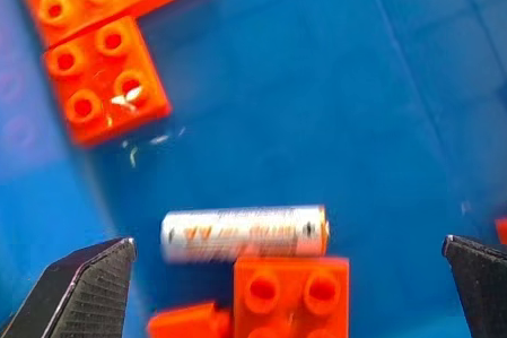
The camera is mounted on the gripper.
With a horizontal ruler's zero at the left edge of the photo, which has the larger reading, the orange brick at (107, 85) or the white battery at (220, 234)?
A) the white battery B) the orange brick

A

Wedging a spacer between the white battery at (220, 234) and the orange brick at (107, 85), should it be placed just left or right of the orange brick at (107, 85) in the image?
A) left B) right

B

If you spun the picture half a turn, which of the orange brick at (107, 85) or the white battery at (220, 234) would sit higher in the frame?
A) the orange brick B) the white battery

B

